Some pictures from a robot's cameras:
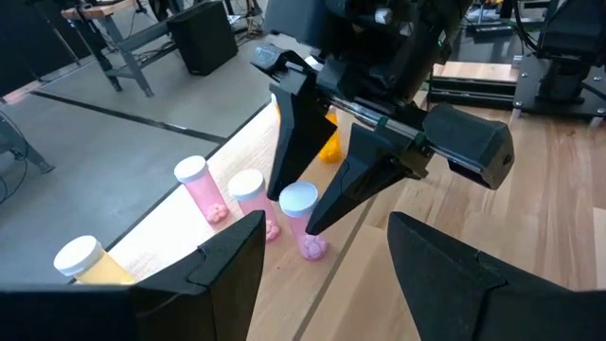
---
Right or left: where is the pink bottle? Left
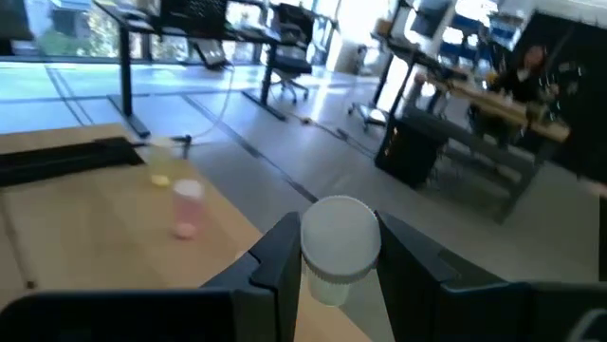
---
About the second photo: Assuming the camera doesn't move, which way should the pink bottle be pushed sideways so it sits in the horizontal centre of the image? Right
